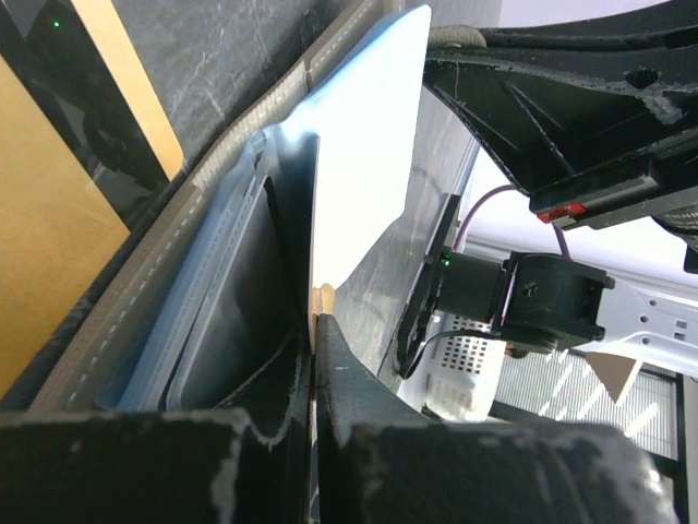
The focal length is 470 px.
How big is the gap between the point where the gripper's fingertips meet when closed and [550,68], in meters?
0.120

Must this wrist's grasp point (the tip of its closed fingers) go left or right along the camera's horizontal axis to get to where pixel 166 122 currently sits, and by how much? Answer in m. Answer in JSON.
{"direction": "left", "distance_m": 0.021}

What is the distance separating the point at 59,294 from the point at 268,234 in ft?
0.163

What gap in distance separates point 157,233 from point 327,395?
0.142 ft

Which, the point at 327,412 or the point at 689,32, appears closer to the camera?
the point at 327,412

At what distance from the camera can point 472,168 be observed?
0.633 m

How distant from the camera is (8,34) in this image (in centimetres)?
5.3

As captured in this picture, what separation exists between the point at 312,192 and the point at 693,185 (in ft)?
0.461

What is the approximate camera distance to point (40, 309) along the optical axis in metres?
0.067

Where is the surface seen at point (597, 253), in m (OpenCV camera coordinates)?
(0.381, -0.013, 0.748)

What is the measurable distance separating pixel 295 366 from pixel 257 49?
0.230 feet

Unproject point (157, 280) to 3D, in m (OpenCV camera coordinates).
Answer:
(-0.036, 0.003, 0.085)

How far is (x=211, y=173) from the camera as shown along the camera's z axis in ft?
0.316

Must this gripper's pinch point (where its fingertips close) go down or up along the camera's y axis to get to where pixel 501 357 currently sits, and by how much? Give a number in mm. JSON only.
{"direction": "down", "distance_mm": 138}

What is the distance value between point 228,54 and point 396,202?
11.7 centimetres

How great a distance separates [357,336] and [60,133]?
0.727 ft

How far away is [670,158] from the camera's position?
0.575 feet

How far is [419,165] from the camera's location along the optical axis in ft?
1.028

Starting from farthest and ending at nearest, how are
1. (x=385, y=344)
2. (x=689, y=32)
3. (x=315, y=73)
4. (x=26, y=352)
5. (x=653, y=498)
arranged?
(x=385, y=344) > (x=689, y=32) > (x=315, y=73) > (x=26, y=352) > (x=653, y=498)

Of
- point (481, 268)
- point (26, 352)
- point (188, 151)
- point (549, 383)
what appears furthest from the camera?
point (549, 383)

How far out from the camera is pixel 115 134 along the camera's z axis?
7.2 centimetres

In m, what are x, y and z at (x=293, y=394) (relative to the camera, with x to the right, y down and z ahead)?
(-0.010, 0.024, 0.084)

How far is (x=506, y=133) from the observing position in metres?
0.198

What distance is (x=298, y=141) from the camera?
11.4cm

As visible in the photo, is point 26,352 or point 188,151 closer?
point 26,352

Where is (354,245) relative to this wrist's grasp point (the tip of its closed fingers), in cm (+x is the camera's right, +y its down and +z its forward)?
(1.3, -2.6, 3.4)
